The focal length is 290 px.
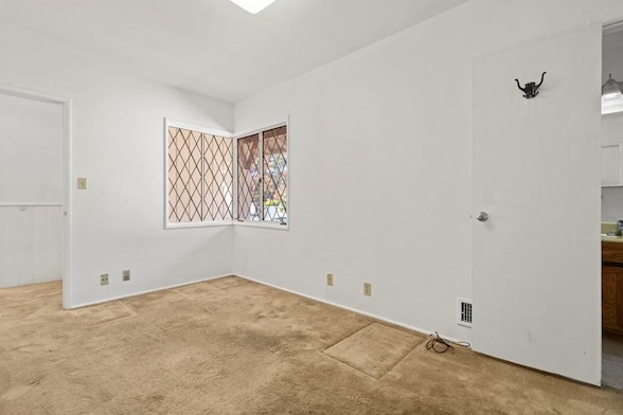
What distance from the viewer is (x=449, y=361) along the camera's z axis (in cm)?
190

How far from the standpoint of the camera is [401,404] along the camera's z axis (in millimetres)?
1489

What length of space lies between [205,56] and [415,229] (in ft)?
8.32

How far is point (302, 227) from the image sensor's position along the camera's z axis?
10.6ft

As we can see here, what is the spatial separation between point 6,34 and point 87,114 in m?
0.77

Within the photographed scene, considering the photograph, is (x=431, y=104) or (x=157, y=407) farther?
(x=431, y=104)

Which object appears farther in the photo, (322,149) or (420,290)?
(322,149)

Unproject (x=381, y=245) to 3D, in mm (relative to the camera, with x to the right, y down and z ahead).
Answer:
(613, 330, 2575)

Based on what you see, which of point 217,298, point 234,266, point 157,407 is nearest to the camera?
point 157,407

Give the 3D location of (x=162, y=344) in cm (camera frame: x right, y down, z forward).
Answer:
(-108, 99, 208)

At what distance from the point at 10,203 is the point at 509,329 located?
210 inches

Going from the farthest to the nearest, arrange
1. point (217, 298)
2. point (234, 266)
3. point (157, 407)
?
point (234, 266) > point (217, 298) > point (157, 407)

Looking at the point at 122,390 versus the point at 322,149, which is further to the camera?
the point at 322,149

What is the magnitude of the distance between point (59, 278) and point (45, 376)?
2882 mm

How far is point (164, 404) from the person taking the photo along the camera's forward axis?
1.46 metres

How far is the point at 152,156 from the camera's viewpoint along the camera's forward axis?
131 inches

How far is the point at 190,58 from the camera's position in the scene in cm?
283

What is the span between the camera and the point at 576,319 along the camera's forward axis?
171 centimetres

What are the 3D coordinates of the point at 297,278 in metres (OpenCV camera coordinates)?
(-0.17, 0.81, 3.28)

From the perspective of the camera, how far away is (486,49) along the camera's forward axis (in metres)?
2.02

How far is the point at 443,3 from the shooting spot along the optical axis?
210cm

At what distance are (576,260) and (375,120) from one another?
1686mm

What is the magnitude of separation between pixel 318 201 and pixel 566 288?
2006 mm
